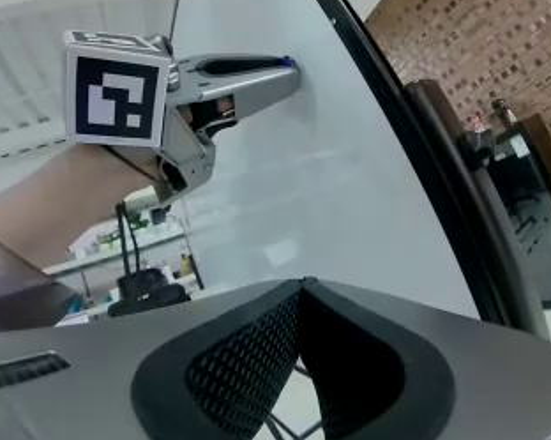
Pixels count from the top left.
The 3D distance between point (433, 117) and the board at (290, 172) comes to 225 millimeters.
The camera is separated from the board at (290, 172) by 373 millimeters.
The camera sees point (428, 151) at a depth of 184 millimeters.
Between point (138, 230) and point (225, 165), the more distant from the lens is point (138, 230).
